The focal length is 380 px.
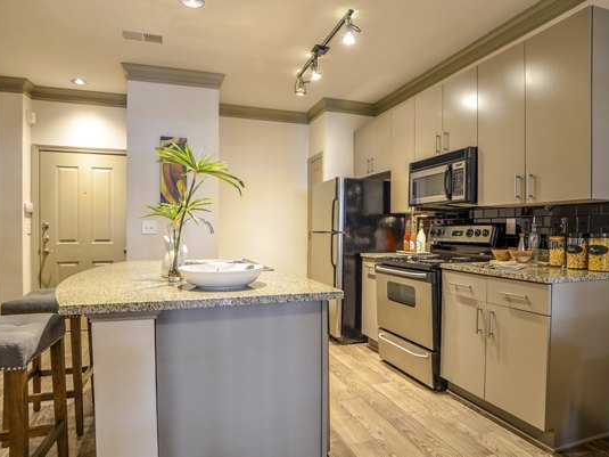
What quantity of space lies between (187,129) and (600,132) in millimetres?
3191

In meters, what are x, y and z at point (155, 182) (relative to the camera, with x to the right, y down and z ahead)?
(-1.37, -0.42, 3.52)

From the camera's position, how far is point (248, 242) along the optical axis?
15.5 ft

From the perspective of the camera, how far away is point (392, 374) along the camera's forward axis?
300 centimetres

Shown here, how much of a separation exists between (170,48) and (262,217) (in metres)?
2.18

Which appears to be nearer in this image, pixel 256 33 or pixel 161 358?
pixel 161 358

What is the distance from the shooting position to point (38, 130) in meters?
4.07

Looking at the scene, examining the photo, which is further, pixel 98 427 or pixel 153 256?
pixel 153 256

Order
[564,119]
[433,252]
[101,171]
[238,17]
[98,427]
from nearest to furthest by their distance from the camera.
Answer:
1. [98,427]
2. [564,119]
3. [238,17]
4. [433,252]
5. [101,171]

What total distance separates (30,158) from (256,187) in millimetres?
2406

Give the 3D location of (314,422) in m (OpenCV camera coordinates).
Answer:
(0.04, 0.81, 1.59)

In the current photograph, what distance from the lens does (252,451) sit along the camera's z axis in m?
1.51

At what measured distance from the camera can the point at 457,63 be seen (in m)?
3.19

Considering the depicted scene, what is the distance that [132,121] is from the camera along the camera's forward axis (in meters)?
3.49

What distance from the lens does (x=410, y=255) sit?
334 centimetres

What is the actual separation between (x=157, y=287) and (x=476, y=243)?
2.44 metres

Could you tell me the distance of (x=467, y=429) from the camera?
85.2 inches

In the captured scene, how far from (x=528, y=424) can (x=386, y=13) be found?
2665mm

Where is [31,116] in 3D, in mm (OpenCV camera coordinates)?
(-2840, -1160, 3987)

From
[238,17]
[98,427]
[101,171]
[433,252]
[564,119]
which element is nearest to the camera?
[98,427]

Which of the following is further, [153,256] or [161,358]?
[153,256]

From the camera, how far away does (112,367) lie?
1.32 metres

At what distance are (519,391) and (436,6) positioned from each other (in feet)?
7.90
